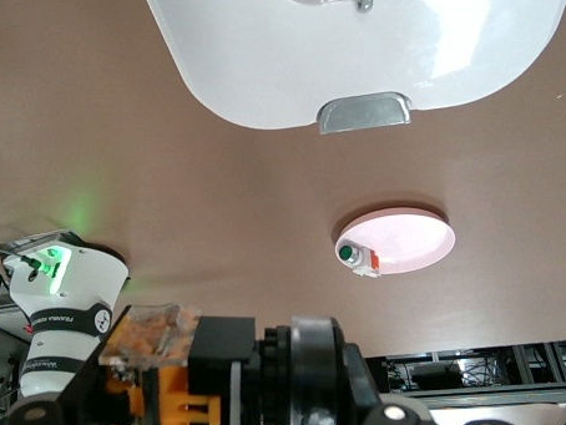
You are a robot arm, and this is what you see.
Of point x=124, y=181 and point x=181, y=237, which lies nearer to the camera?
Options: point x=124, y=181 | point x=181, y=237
point x=124, y=181
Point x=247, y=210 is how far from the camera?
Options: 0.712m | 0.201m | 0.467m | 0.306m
0.712m
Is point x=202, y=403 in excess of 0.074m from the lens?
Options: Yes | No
Yes
